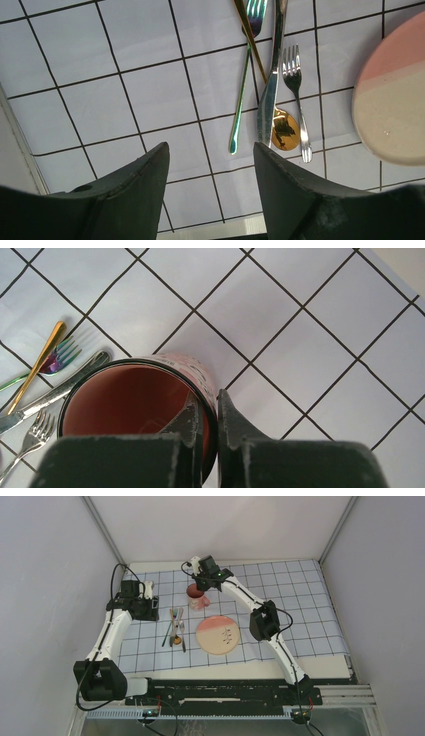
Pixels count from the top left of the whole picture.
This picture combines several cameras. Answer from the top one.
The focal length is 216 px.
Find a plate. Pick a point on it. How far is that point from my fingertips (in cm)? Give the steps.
Where the fingertips would meet: pixel (211, 146), depth: about 14.9 cm
Plate: pixel (395, 100), depth: about 28.1 cm
Ahead = object depth - fingertip depth = 28.1 - 14.9 = 13.2 cm
Right of the fingertips: about 24.2 cm
Down from the fingertips: about -4.5 cm
Distance = sqrt(ahead^2 + right^2 + down^2) = sqrt(13.2^2 + 24.2^2 + (-4.5)^2) = 27.9 cm
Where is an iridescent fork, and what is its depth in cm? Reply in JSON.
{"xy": [241, 100], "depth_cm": 28.0}
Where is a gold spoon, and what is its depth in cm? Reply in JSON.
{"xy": [285, 131], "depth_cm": 28.8}
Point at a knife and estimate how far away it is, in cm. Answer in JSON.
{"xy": [270, 85], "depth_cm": 27.2}
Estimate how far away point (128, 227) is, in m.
0.076
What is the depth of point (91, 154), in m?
0.299
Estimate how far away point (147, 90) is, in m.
0.275
